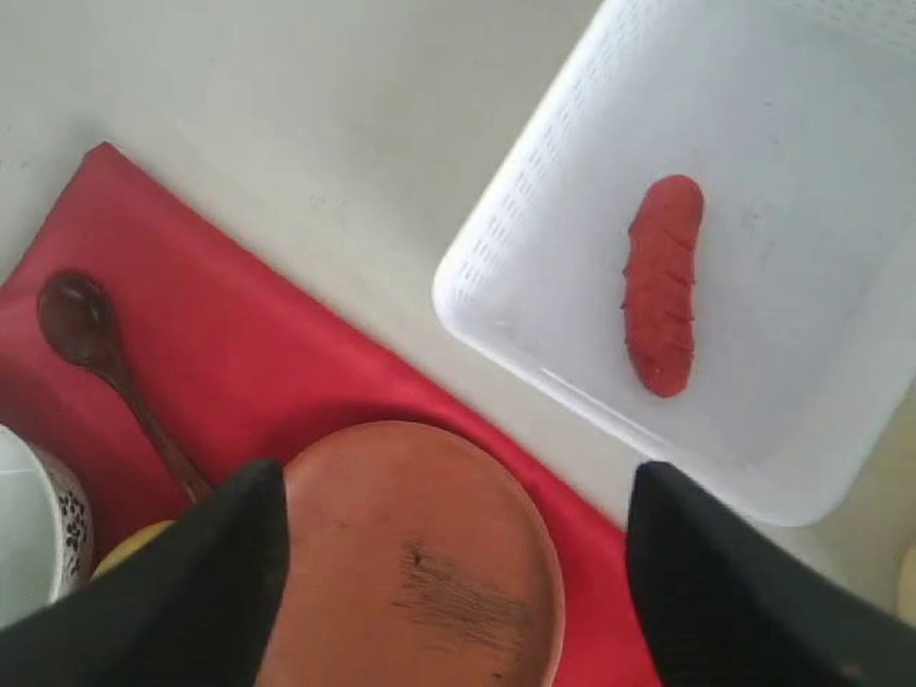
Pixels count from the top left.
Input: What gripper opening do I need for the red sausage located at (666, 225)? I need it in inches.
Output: Close to 1.1 inches.
